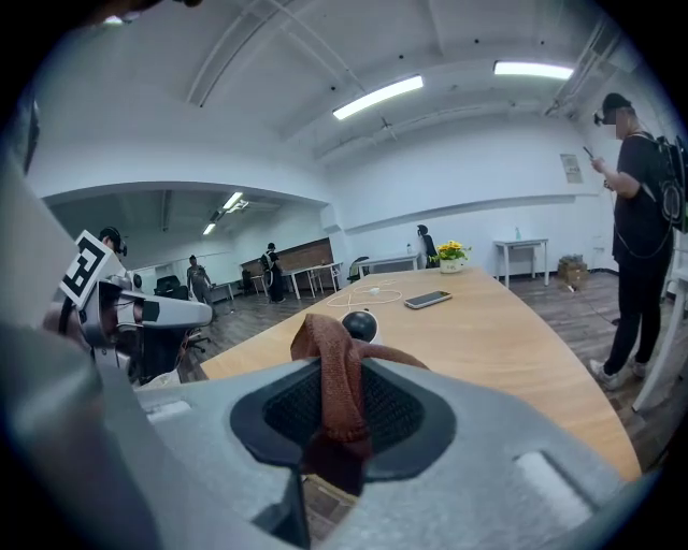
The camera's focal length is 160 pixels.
What's the camera depth reading for the spot at pixel (284, 258)? No need to be exact.
4.9 m

Work out whether the spot at pixel (262, 170) or the spot at pixel (314, 138) is the more distant one.
the spot at pixel (314, 138)

How distant is the spot at pixel (215, 337) from the spot at pixel (456, 297)? No need to be exact.
3.4 m

